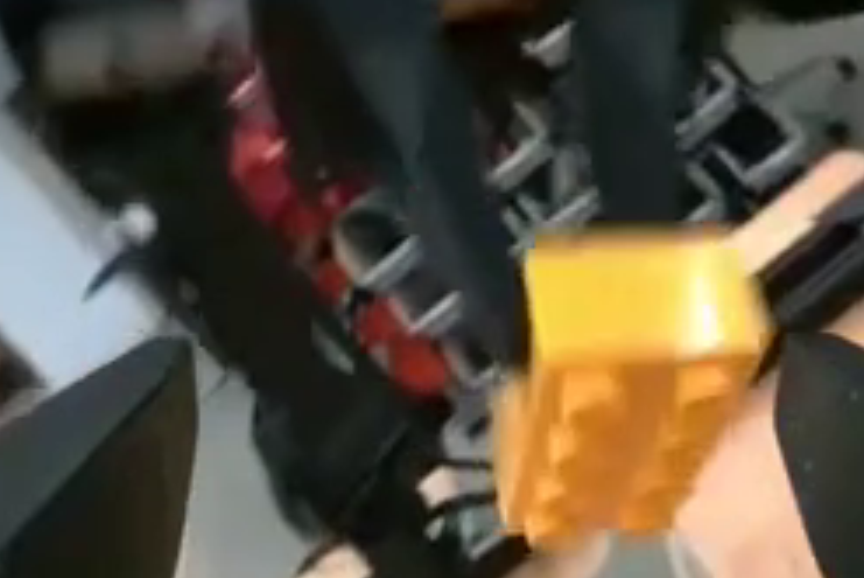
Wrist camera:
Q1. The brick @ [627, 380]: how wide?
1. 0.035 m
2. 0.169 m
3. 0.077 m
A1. 1. 0.035 m

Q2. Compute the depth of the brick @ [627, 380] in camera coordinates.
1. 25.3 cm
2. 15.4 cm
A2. 2. 15.4 cm

